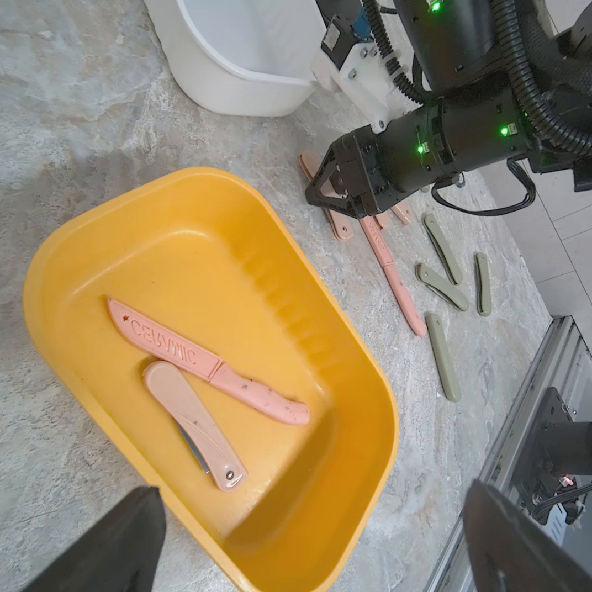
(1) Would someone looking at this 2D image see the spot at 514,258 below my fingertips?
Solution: no
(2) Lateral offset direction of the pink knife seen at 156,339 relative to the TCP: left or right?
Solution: left
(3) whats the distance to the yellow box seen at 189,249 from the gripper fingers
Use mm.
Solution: 229 mm
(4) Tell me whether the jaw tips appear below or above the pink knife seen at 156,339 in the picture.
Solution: below
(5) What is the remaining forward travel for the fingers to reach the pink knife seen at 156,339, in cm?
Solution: 14.7 cm
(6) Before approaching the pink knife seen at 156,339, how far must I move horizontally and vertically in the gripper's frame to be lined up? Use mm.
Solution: 109 mm left and 55 mm down
